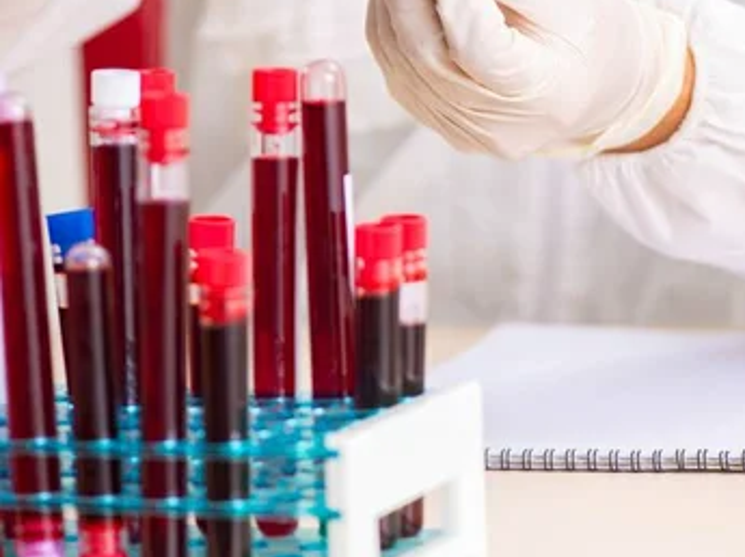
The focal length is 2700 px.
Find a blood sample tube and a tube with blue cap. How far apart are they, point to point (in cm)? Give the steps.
Blood sample tube: at (165, 327), depth ≈ 83.3 cm
Tube with blue cap: at (59, 249), depth ≈ 90.8 cm
Offset in the image plane ≈ 4.7 cm
Depth offset = 90.8 − 83.3 = 7.5 cm
Straight-line distance = √(offset in the image plane² + depth offset²) = √(4.7² + 7.5²) = 8.9 cm
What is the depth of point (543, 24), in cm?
98.4
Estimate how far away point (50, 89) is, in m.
1.29
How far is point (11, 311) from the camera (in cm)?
85.0
